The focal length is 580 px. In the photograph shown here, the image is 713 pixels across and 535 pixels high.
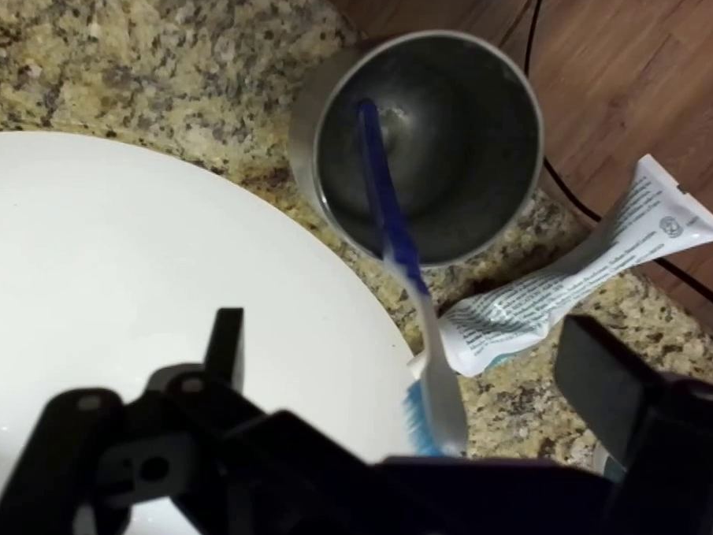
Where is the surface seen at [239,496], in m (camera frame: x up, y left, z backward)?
(-0.038, 0.020, -0.095)

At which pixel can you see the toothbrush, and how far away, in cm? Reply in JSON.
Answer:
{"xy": [398, 234], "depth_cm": 20.5}

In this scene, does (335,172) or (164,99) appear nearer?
(335,172)

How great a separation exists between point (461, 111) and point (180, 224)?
16.1 cm

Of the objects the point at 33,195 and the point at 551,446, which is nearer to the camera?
the point at 33,195

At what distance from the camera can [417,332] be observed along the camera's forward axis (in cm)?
34.2

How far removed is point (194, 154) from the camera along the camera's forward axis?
0.30 m

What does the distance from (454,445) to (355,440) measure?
0.23 m

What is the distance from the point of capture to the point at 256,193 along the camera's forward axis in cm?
30.9

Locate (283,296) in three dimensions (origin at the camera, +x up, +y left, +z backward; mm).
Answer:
(-17, 43, -333)

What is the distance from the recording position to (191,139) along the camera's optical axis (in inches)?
11.69

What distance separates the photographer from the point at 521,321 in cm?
31.4

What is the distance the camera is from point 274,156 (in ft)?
0.99

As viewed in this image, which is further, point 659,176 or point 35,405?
point 35,405

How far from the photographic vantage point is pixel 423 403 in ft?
0.50

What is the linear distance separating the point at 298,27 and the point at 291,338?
171 millimetres

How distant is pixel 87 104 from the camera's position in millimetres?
286

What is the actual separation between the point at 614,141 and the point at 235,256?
1.19 meters
